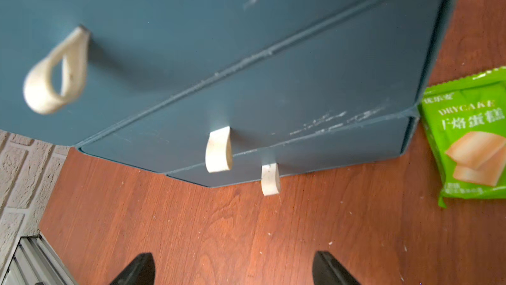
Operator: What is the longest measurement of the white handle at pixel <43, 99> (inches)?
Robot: 0.8in
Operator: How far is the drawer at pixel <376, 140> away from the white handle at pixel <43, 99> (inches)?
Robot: 6.2in
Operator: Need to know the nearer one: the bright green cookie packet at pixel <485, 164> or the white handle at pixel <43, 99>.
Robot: The white handle
